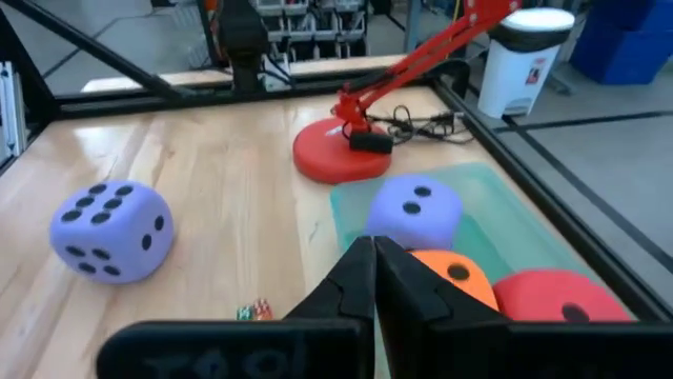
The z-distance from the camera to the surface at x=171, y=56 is 285.5 centimeters.
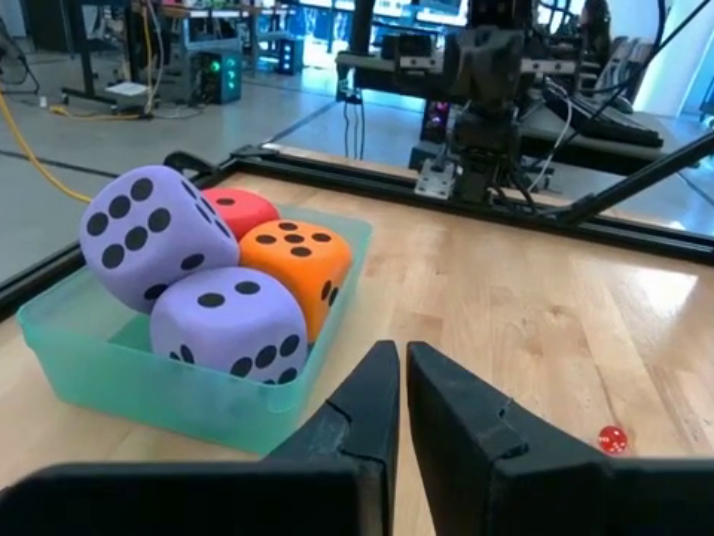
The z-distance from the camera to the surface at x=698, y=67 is 460.8 centimeters.
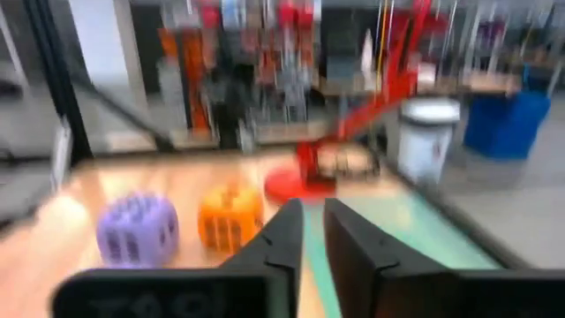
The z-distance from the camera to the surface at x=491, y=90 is 244.0 centimeters.
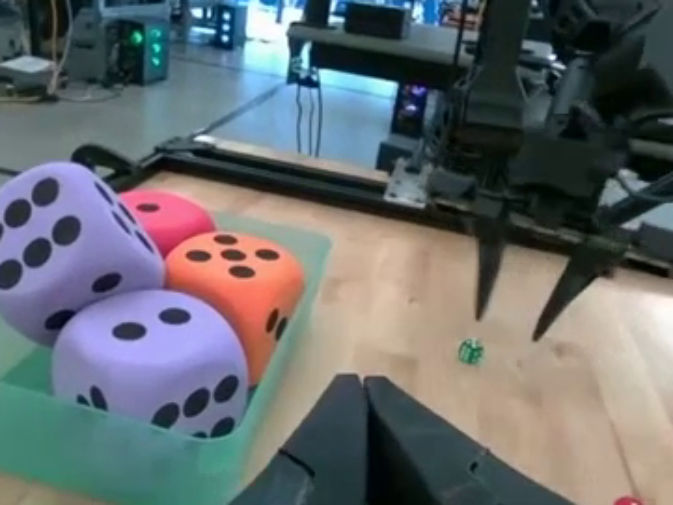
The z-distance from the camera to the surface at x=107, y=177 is 65.9 centimeters.
